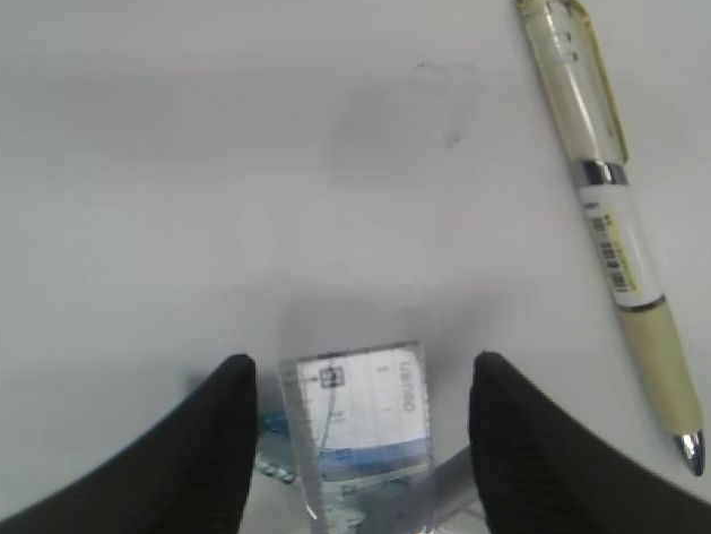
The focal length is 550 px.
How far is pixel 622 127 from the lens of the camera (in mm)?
142

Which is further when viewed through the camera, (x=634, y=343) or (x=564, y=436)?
(x=634, y=343)

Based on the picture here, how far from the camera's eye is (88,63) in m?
0.130

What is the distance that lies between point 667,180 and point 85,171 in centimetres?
14.7

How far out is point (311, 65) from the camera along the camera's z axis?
134mm

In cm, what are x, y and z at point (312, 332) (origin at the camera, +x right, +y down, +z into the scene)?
(-1.1, 1.7, 14.6)

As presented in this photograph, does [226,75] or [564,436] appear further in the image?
[226,75]

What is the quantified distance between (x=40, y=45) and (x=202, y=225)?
0.181 ft

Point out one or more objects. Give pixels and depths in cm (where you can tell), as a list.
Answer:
- beige pen (603, 198): 13.7 cm
- clear ruler (355, 416)

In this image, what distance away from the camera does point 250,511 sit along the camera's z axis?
0.154 meters

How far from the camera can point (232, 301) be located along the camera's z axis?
0.143 metres

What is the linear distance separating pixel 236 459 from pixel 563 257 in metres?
0.096

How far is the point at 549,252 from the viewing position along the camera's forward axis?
0.146m

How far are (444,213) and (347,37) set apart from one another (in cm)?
4.9

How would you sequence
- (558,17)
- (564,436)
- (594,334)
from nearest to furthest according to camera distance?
1. (564,436)
2. (558,17)
3. (594,334)

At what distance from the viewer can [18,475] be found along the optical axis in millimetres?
147

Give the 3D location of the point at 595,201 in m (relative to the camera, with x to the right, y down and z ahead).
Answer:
(0.059, -0.016, 0.138)

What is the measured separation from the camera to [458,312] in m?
0.148
